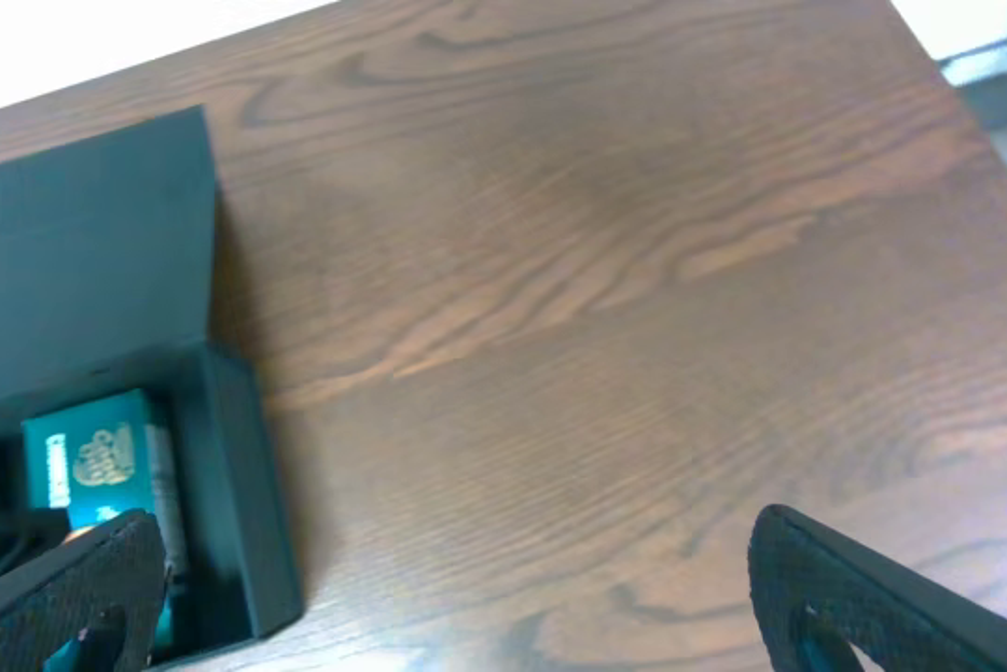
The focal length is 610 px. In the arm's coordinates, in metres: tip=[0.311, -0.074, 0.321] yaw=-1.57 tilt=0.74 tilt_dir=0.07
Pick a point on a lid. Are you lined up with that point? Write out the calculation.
Lid: pixel (86, 288)
Where the gripper would land if lowered vertically: (480, 534)
Offset right in the picture ≈ -0.274 m
Offset up in the picture ≈ 0.161 m
Picture right, in the arm's axes = (cos(yaw), sin(yaw)) = (cos(-1.57), sin(-1.57)) = (0.001, -1.000)
Picture up, in the arm's axes = (-sin(yaw), cos(yaw)) = (1.000, 0.001)
Move = offset right × picture right + offset up × picture up = -0.274 × (0.001, -1.000) + 0.161 × (1.000, 0.001) = (0.161, 0.274) m
New position = tip + move = (0.311, -0.074) + (0.161, 0.274) = (0.472, 0.200) m
Distance to move = √(0.161² + 0.274²) = 0.318 m
Lined up (within 0.02 m)? 0.318 ≥ 0.02, so no
